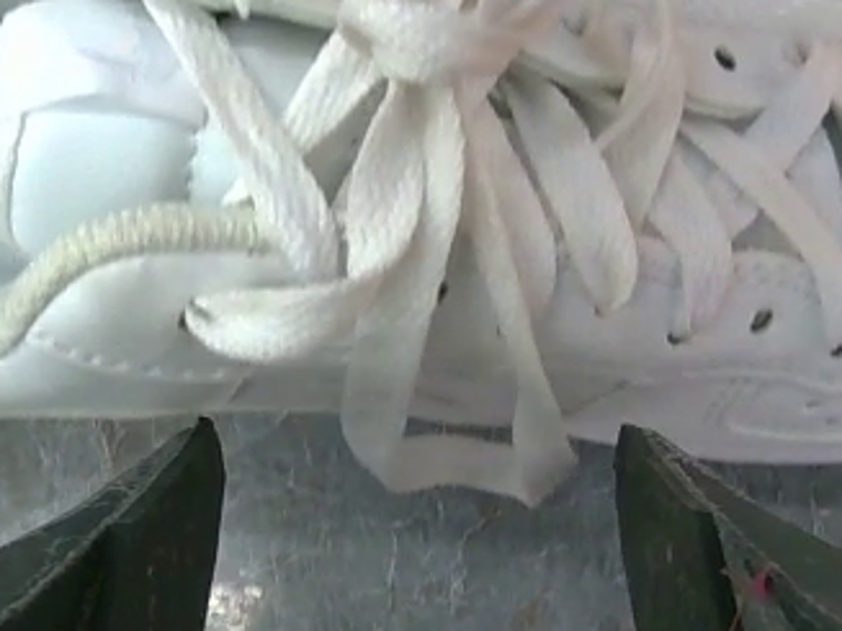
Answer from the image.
- The shoe doesn't move. Which direction in the frame, up or down, does the knot have to travel to reach it?
A. down
B. up
- A
- To reach the shoe, which way would the knot need to slide across the image, right or left?
A. right
B. left
- B
